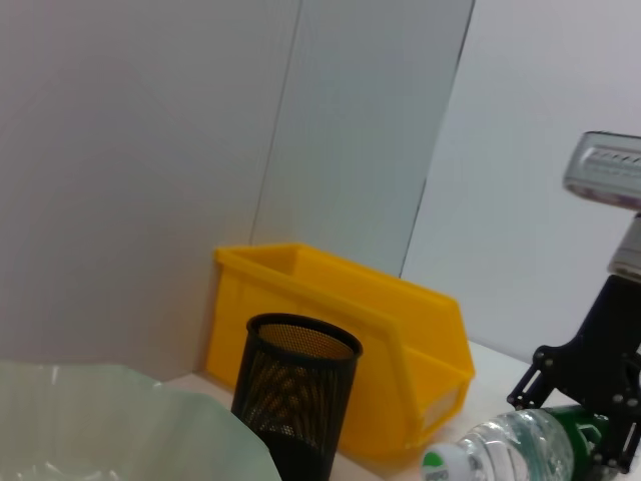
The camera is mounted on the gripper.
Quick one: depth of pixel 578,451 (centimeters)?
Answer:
42.8cm.
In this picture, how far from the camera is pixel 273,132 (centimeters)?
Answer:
That's 56.7cm.
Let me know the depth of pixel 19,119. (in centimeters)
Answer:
Depth: 35.7cm.
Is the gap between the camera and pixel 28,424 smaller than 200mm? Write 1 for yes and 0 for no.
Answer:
0
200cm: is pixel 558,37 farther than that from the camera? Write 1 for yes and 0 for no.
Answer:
0
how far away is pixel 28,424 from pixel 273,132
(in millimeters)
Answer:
318mm or so.
